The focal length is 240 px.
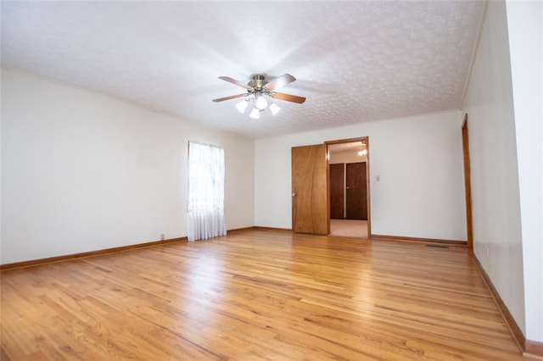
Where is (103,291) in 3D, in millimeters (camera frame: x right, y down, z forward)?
(-1653, 1092, 2410)

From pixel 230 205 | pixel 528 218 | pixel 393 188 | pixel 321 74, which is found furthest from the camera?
pixel 230 205

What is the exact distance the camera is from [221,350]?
1476 millimetres

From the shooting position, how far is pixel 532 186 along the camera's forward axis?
142cm

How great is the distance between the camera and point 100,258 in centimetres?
364

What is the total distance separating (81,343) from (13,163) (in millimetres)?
2880

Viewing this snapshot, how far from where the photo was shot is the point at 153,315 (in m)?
1.91

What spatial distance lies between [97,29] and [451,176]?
5.77m

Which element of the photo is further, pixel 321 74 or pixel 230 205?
pixel 230 205

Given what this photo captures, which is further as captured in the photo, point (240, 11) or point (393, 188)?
point (393, 188)

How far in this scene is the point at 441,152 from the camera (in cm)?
475

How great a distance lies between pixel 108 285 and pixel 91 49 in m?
2.58

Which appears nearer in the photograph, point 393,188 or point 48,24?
point 48,24

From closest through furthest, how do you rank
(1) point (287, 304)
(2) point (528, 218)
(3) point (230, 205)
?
(2) point (528, 218)
(1) point (287, 304)
(3) point (230, 205)

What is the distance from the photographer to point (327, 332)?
166 cm

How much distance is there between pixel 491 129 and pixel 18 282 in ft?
16.1

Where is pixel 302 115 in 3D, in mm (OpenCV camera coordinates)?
(633, -1326, 4992)

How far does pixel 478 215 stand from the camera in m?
3.04

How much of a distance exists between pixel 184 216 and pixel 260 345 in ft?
13.3

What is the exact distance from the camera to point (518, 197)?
147cm

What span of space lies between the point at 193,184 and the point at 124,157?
1425mm

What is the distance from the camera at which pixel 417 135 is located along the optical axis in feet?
16.4

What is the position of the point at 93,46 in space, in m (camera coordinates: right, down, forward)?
(-1.93, -1.46, 2.66)
